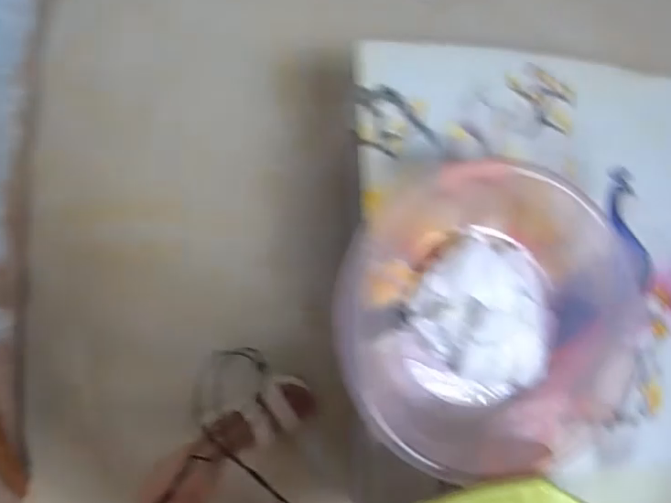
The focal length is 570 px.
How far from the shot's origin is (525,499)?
492 mm

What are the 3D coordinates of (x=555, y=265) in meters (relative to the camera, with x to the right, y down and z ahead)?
(0.289, 0.009, 0.701)

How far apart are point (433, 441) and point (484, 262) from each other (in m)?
0.214

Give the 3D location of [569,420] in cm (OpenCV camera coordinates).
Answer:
(32.1, 21.0, 68.4)

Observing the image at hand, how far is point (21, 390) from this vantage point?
1.057 metres

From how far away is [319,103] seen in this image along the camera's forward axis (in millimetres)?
1081

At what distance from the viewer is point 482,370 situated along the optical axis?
2.139 feet

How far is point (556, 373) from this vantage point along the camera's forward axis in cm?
68.7

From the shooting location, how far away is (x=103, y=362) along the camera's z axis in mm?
1076

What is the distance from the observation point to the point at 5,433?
3.170 feet

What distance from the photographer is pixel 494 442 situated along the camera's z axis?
24.21 inches

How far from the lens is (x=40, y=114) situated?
3.506 feet

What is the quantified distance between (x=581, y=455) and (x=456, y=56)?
55.3 centimetres

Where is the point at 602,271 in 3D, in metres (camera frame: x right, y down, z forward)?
(0.364, 0.014, 0.704)
